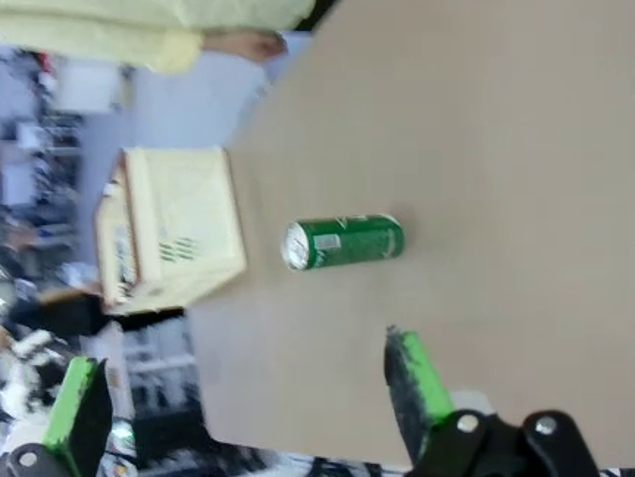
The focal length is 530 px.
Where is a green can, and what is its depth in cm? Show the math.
Pixel: (344, 242)
Edge pixels: (341, 218), (345, 264)
Apparent span = √((345 - 341)² + (264 - 218)²) = 46 px
Actual span ≈ 4.8 cm
Depth = focal length × actual span / apparent span = 530 × 4.8 / 46 = 55.3 cm
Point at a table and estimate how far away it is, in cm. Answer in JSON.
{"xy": [518, 111], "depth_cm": 43.3}
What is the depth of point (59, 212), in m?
5.29
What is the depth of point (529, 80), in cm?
41.8
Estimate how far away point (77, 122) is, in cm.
540.6
